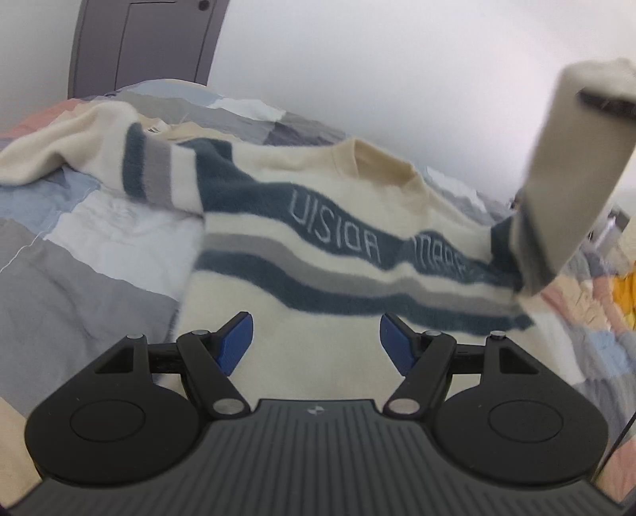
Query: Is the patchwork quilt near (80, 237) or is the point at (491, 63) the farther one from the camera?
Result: The point at (491, 63)
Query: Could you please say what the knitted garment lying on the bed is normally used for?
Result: Wearing to keep warm
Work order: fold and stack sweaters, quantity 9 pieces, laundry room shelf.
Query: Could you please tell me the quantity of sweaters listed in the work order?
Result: 9 pieces
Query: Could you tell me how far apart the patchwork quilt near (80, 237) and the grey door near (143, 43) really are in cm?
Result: 127 cm
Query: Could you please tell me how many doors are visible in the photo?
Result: One
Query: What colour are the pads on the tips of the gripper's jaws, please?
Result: Blue
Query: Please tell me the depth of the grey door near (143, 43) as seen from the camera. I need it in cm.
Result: 94 cm
